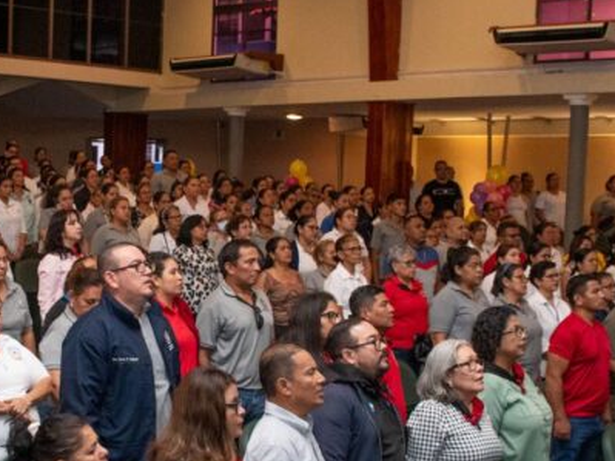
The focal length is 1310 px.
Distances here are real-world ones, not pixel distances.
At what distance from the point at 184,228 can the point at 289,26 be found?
8966 millimetres

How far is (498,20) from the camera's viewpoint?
47.4 feet

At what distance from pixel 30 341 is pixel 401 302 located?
98.1 inches

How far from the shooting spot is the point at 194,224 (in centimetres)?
781

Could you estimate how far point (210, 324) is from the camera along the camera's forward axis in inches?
230

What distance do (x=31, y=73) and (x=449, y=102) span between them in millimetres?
5549

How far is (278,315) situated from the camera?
7162mm

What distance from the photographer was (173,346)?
15.6ft

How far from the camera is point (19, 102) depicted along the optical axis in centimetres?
2043

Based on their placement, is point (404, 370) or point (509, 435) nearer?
point (509, 435)

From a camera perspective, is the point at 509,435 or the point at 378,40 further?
the point at 378,40

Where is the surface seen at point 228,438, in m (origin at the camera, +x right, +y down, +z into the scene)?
(-0.20, 0.54, 3.39)

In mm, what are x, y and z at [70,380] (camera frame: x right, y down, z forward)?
(-796, 502, 4321)

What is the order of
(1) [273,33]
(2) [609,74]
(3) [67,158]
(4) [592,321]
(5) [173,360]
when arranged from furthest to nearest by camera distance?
(3) [67,158] > (1) [273,33] > (2) [609,74] > (4) [592,321] > (5) [173,360]

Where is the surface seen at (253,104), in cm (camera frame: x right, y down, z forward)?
(-70, -162, 1683)

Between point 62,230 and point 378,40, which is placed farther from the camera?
point 378,40

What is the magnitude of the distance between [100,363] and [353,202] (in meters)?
7.84

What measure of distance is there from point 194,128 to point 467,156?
4.44 metres

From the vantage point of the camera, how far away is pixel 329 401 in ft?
13.4

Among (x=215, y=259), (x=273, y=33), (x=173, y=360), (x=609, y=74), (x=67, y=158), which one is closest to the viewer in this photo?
(x=173, y=360)

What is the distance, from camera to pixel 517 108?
630 inches

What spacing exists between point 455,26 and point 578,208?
8.00 ft

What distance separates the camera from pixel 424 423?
4.39 m
